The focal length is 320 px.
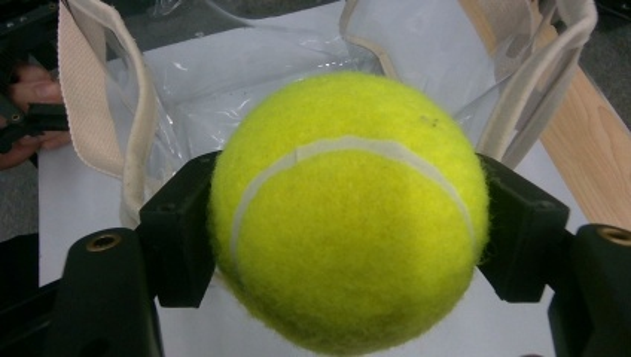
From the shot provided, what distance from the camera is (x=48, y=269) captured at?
0.303m

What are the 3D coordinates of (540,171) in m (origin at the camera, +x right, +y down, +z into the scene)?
(0.217, -0.006, 0.308)

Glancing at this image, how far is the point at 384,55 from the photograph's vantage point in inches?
13.88

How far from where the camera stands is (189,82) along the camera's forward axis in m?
0.363

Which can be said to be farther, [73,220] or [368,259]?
[73,220]

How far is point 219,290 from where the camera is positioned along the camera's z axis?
0.948 ft

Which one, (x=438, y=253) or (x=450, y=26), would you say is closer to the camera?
(x=438, y=253)

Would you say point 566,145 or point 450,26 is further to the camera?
point 450,26

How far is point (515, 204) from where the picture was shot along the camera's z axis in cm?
7.6

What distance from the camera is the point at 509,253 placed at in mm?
77

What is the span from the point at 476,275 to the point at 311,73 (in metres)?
0.259

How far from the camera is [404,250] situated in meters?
0.063

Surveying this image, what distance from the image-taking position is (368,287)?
0.064 metres

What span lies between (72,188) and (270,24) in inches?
10.98

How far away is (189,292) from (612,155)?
41.9 centimetres

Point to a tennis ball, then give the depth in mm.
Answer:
[346, 203], 63 mm

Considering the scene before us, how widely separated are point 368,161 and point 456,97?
0.324 metres

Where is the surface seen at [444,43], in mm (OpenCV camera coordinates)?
(148, -154, 369)
